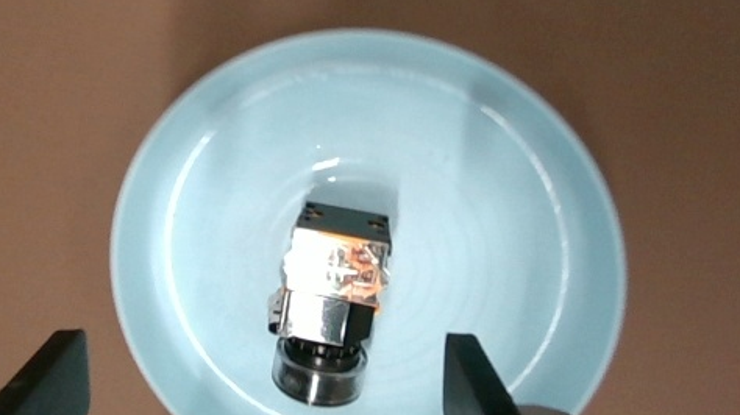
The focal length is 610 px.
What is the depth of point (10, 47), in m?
0.242
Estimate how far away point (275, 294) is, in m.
0.225
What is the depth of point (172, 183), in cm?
23.2
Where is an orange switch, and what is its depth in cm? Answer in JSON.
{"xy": [334, 295], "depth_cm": 20.8}
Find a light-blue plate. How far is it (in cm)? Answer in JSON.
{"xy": [208, 180], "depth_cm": 23.2}
